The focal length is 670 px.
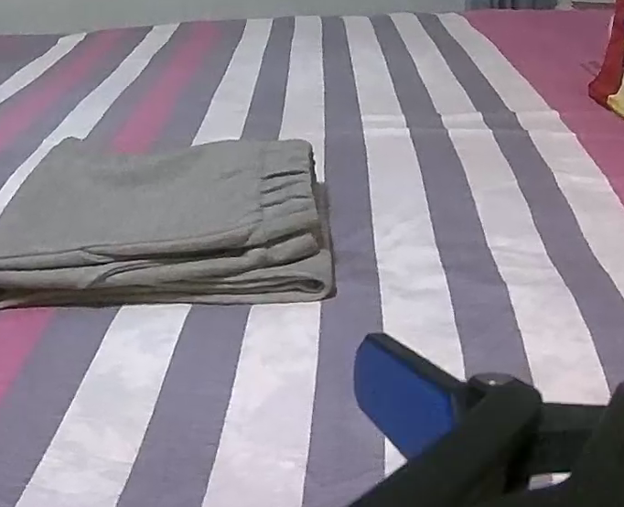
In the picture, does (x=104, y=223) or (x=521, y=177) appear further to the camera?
(x=521, y=177)

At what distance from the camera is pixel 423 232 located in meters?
0.618

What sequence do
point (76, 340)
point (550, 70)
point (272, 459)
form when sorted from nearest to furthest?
point (272, 459), point (76, 340), point (550, 70)

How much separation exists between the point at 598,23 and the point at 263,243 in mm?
1106

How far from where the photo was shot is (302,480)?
0.380 metres

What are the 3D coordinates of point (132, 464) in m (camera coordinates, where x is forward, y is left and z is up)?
(0.380, 0.103, -0.129)

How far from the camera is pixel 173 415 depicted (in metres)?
0.418

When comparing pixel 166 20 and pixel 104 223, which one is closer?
pixel 104 223

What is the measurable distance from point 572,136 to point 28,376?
2.258ft

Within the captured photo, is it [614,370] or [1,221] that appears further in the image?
[1,221]

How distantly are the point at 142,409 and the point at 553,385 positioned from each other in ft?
0.927

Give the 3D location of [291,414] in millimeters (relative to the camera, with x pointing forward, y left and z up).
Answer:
(427, 11, -104)

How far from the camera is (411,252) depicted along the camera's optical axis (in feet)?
1.940

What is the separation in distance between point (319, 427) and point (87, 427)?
0.485 feet

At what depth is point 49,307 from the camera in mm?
506

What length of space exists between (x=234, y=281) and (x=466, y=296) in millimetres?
188

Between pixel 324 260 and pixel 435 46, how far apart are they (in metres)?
0.736

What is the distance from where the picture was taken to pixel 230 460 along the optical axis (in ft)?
1.283

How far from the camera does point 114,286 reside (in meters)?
0.507

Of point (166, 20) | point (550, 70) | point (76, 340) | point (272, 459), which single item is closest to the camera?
point (272, 459)

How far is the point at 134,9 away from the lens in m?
2.005

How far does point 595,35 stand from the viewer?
1.212m

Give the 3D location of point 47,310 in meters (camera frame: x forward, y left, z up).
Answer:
(0.501, 0.209, -0.048)
